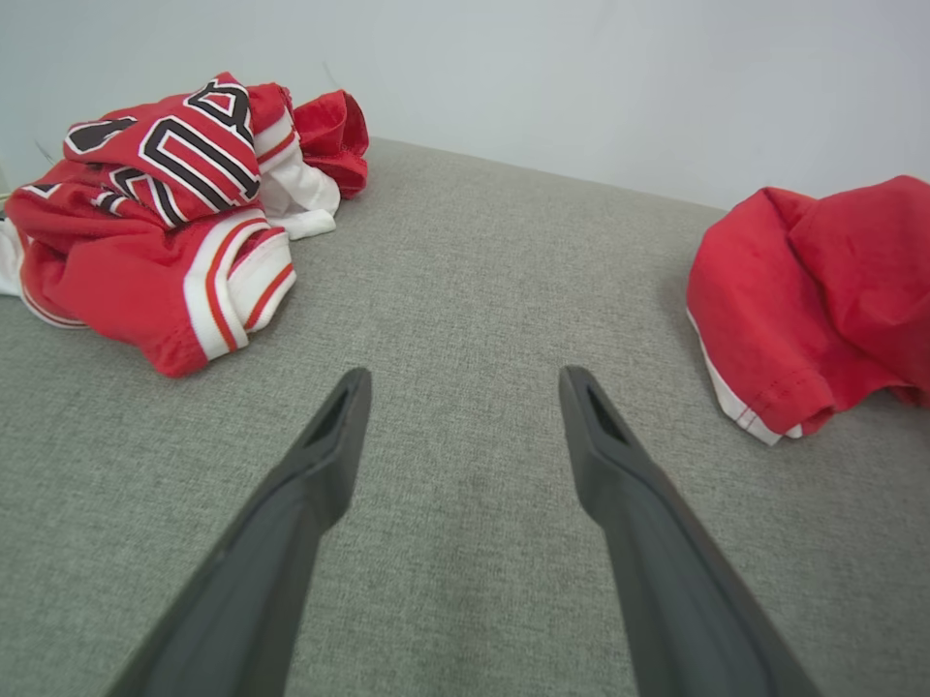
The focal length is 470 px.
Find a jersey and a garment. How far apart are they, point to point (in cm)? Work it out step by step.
Jersey: at (160, 194), depth ≈ 19.8 cm
Garment: at (867, 281), depth ≈ 20.5 cm
Difference in the image plane ≈ 31.7 cm
Depth difference = 20.5 - 19.8 = 0.7 cm
Total distance = √(difference in the image plane² + depth difference²) = √(31.7² + 0.7²) = 31.7 cm
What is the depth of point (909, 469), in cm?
19.3
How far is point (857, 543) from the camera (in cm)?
16.9
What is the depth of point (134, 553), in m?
0.142
